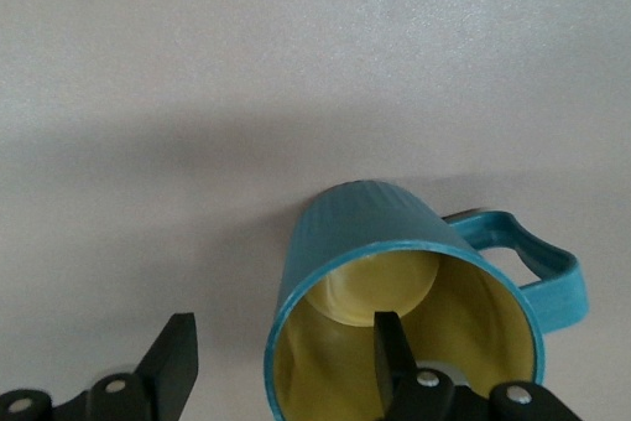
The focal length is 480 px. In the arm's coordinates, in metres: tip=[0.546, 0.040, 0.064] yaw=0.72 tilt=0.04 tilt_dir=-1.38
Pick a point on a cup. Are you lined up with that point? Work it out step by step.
Cup: at (350, 232)
Spot straight below the gripper: (284, 333)
Offset right in the picture ≈ 0.022 m
Offset up in the picture ≈ 0.039 m
Picture right, in the arm's axes = (cos(yaw), sin(yaw)) = (cos(0.72), sin(0.72)) = (0.752, 0.659)
Picture up, in the arm's axes = (-sin(yaw), cos(yaw)) = (-0.659, 0.752)
Move = offset right · picture right + offset up · picture up = 0.022 · (0.752, 0.659) + 0.039 · (-0.659, 0.752) = (-0.009, 0.044) m
Goal = tip + move = (0.546, 0.040) + (-0.009, 0.044) = (0.537, 0.084) m
Length of the move = √((-0.009)² + 0.044²) = 0.045 m
Lined up (within 0.02 m)? 0.045 ≥ 0.02, so no
